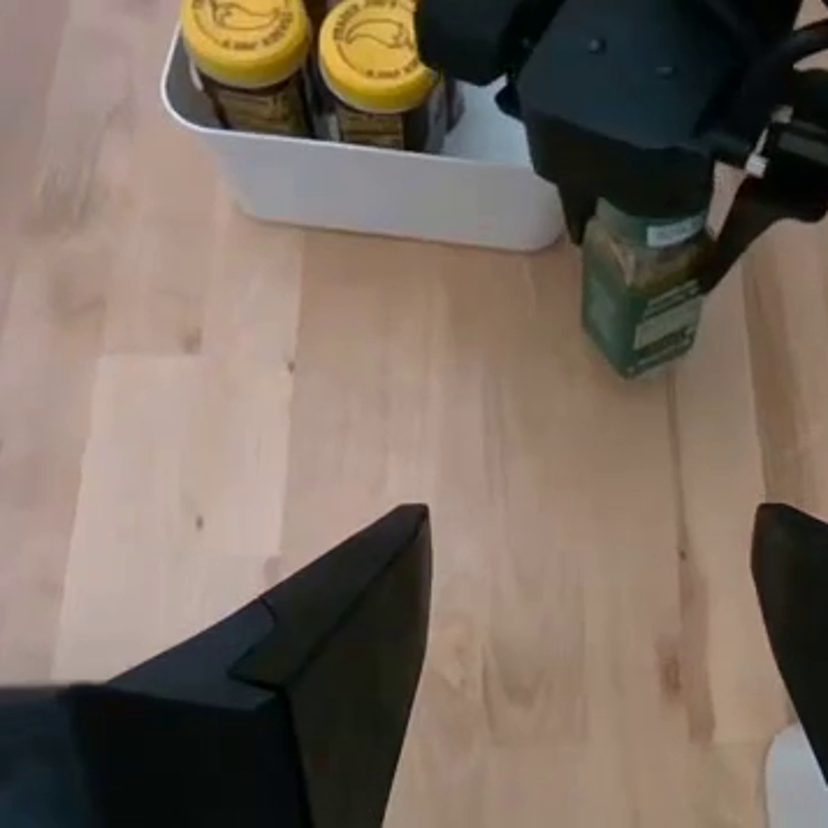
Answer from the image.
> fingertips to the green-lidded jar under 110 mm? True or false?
false
